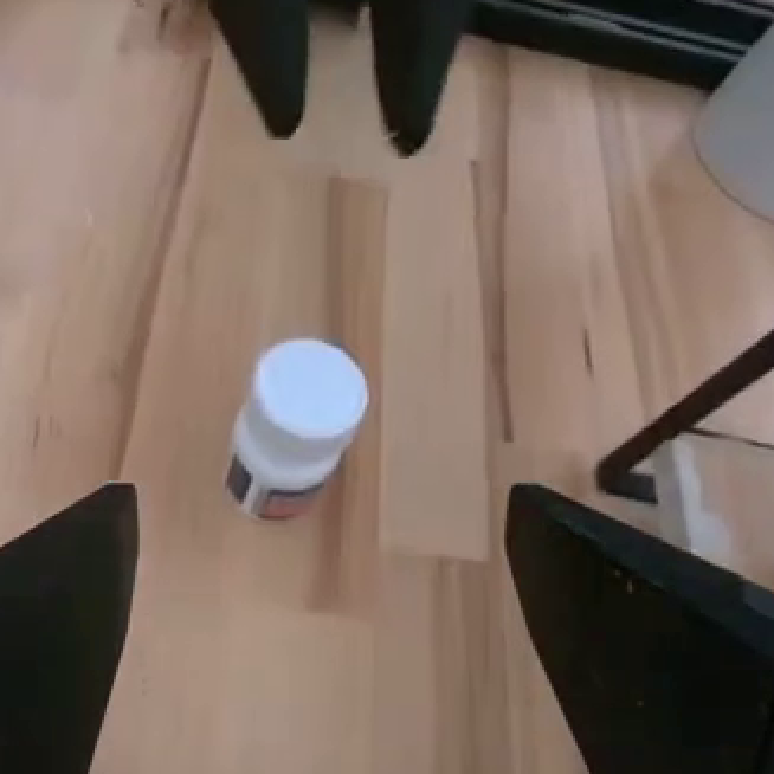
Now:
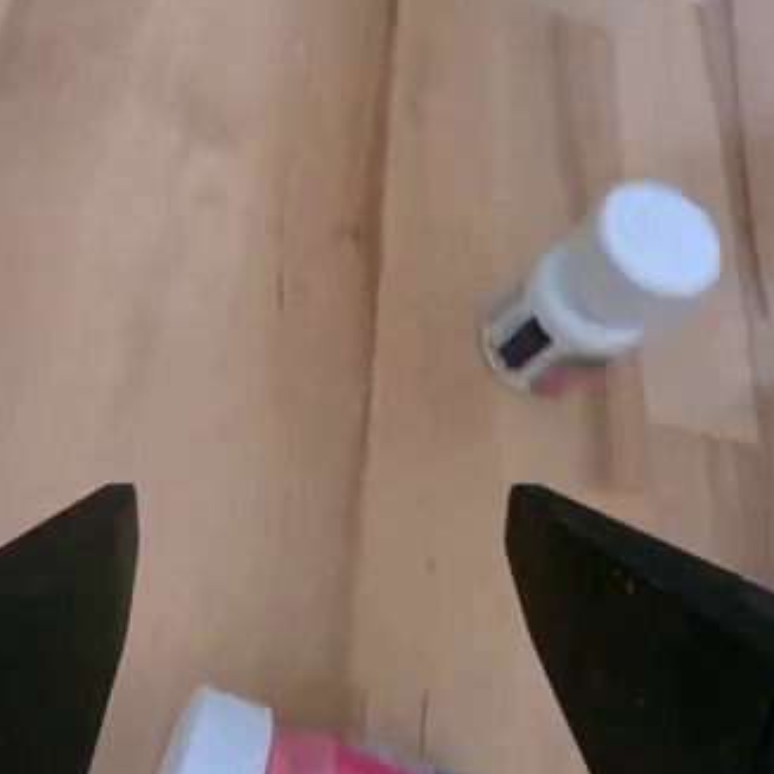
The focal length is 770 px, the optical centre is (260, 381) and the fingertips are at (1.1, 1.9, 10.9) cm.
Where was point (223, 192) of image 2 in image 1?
out of view
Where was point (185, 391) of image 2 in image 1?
out of view
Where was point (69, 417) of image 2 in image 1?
out of view
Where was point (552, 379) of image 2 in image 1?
[273, 509]
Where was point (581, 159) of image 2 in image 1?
[344, 298]
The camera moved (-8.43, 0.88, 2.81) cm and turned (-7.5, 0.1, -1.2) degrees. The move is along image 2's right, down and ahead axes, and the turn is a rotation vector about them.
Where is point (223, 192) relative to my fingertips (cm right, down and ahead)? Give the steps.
Match in image 1: out of view, so can't triangulate
Depth by eye: about 24.9 cm
Right of the camera = (x - centre x) * depth / focal length = (223 - 260) * 24.9 / 770 = -1.2 cm
Down from the camera = (y - centre y) * depth / focal length = (192 - 381) * 24.9 / 770 = -6.1 cm
From the fingertips = (right, down, depth) - fingertips = (-1.2, -6.1, 24.9) - (1.1, 1.9, 10.9) = (-2.3, -8.0, 14.0) cm
Would closing now pinch that exact spot? no
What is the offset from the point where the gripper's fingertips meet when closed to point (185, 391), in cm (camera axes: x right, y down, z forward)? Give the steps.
Match in image 1: out of view, so can't triangulate
Depth by eye: about 22.1 cm
Right of the camera = (x - centre x) * depth / focal length = (185 - 260) * 22.1 / 770 = -2.2 cm
Down from the camera = (y - centre y) * depth / focal length = (391 - 381) * 22.1 / 770 = 0.3 cm
From the fingertips = (right, down, depth) - fingertips = (-2.2, 0.3, 22.1) - (1.1, 1.9, 10.9) = (-3.3, -1.6, 11.2) cm
Would closing now pinch that exact spot? no
